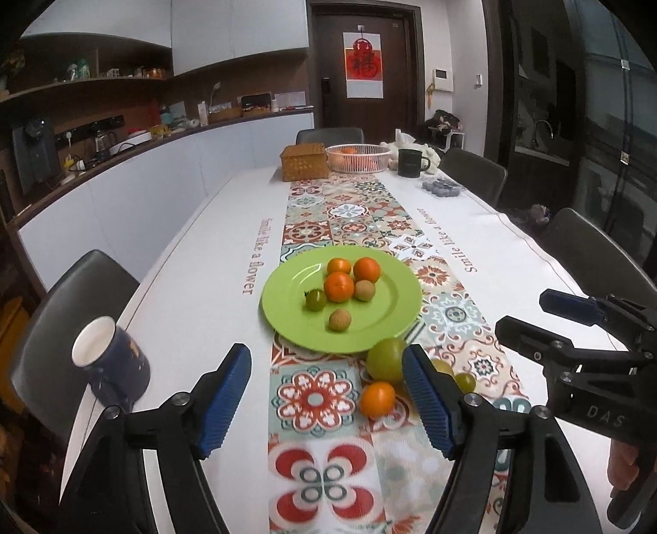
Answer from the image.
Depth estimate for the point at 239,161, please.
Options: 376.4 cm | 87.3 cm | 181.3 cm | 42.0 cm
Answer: 181.3 cm
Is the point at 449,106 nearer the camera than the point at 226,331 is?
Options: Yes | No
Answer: No
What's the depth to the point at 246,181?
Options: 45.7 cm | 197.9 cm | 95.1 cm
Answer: 95.1 cm
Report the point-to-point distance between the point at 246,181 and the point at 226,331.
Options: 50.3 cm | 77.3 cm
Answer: 77.3 cm
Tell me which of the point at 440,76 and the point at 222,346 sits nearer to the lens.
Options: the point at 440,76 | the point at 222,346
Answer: the point at 222,346
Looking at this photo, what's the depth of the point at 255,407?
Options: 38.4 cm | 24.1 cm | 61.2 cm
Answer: 24.1 cm
